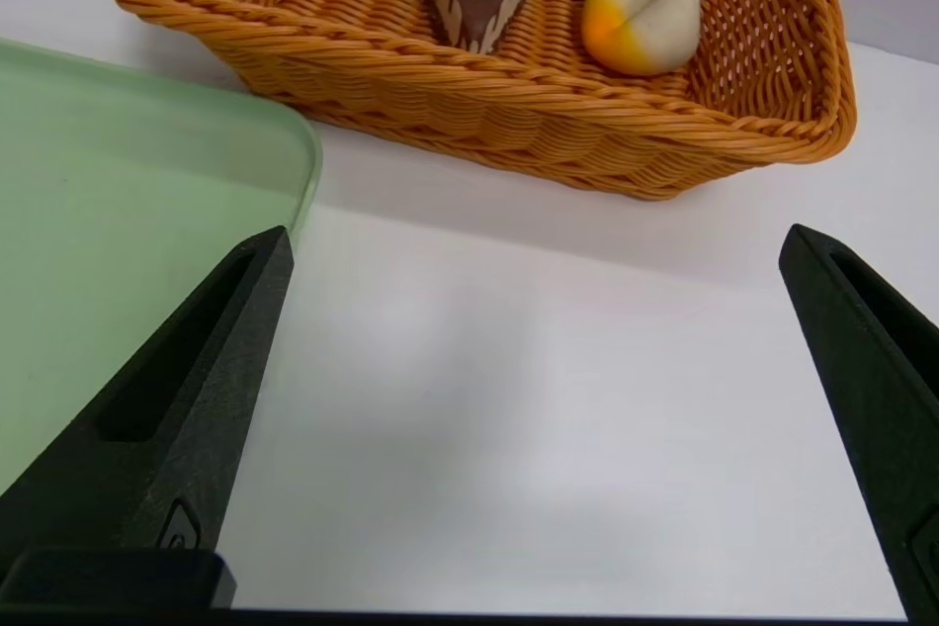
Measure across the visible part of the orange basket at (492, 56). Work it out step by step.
Physical size ≈ 26.1 cm
Opposite edges: (218, 56), (847, 56)
Apparent size = 847 - 218 = 629 px
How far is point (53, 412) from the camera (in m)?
0.232
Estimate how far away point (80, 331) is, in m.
0.247
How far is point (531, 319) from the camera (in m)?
0.285
